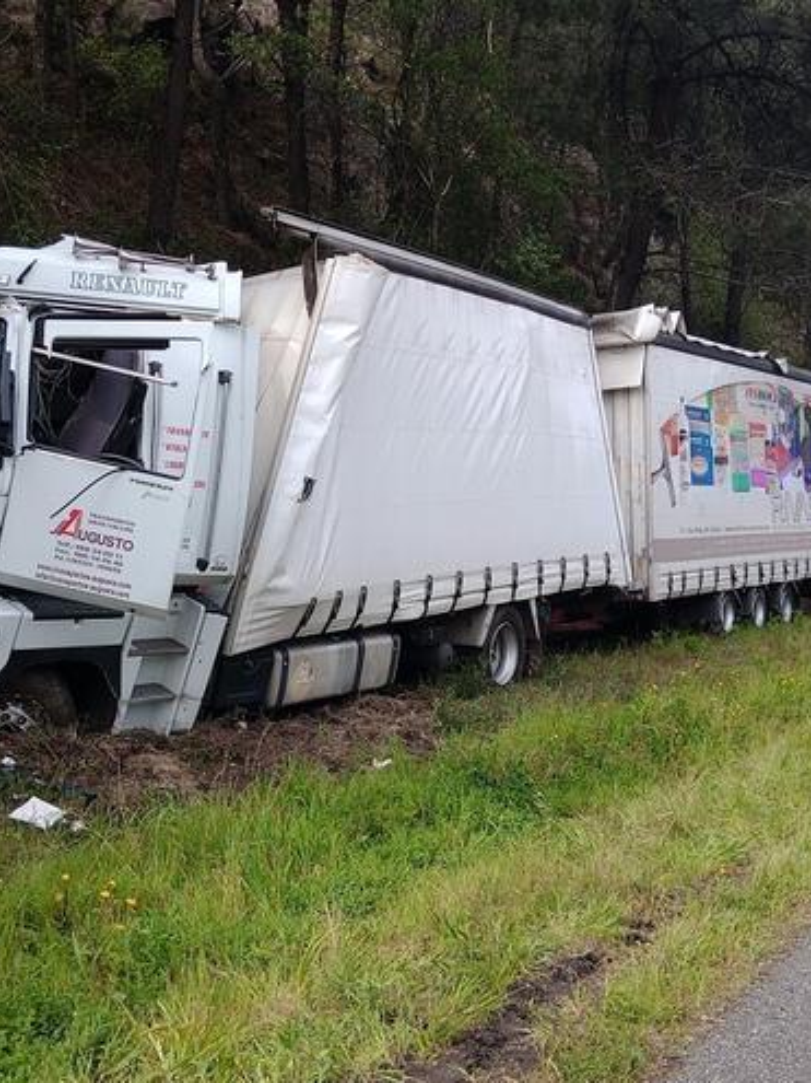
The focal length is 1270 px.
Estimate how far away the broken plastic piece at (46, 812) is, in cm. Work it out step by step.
Edge pixels: (15, 807), (83, 828)
Physical size ≈ 35.5 cm
Size in the image = sqrt((83 - 15)^2 + (828 - 807)^2) = 71 px
Depth = focal length * physical size / size in the image = 1270 * 35.5 / 71 = 635.0 cm
